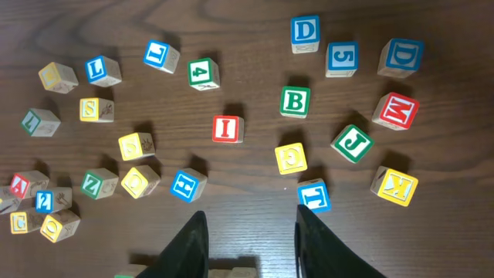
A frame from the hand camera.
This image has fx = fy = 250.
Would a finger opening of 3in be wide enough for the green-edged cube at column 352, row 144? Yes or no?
yes
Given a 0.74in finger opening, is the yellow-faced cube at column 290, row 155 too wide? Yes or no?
yes
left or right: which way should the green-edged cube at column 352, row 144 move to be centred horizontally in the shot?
left
